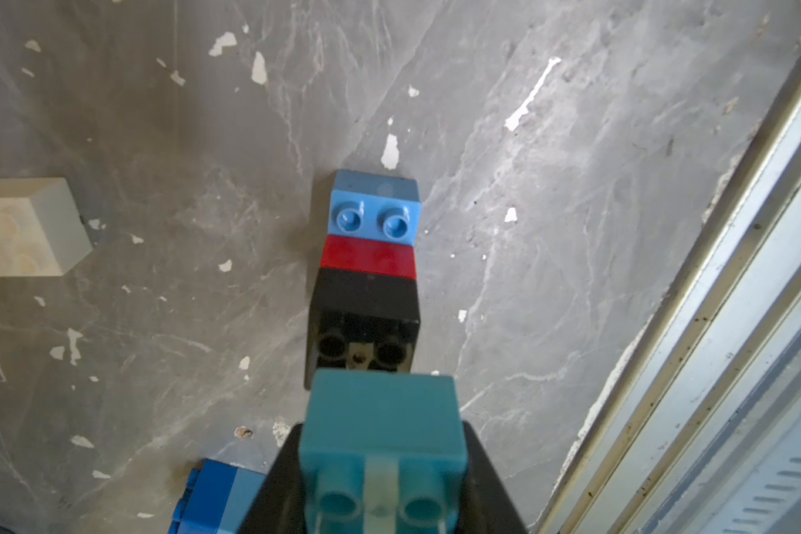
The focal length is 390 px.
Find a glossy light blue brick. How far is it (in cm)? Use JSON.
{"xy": [374, 203], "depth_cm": 13.3}
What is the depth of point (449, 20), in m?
0.13
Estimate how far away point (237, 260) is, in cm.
16.9
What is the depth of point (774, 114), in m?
0.14
